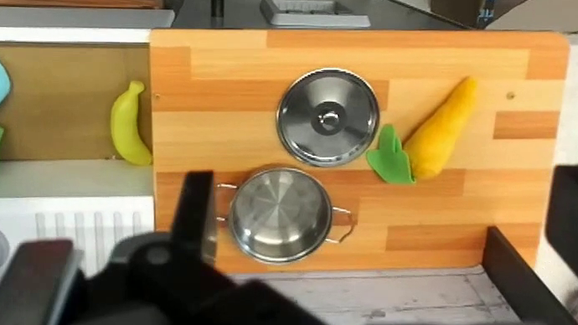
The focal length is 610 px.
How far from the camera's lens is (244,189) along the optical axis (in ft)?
1.962

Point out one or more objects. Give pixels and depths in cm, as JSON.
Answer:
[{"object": "round silver-grey lid", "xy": [328, 116], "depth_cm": 58.1}, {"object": "green leaf", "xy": [389, 159], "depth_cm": 59.3}, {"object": "wooden counter", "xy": [222, 59], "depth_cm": 55.7}, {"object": "small shiny steel pot", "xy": [282, 214], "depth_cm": 61.1}]

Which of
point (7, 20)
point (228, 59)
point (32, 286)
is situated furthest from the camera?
point (7, 20)

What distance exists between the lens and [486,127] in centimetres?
60.2

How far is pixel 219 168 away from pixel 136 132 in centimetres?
12.5

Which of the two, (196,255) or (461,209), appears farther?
(461,209)

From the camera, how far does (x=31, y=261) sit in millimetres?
108

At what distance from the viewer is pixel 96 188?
618mm

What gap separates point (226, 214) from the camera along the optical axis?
0.607 m

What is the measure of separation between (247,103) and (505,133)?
255 mm

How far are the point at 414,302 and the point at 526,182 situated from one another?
0.167m

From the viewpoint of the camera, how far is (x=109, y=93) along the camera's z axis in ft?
2.129

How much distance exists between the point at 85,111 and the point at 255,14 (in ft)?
0.820

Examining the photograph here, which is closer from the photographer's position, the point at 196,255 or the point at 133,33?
the point at 196,255

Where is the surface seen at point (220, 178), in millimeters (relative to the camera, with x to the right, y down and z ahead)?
(-66, 15, 595)

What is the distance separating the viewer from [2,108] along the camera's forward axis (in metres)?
0.643

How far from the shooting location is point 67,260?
0.108m

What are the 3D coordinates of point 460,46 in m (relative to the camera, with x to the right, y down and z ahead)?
(0.161, -0.110, 0.574)
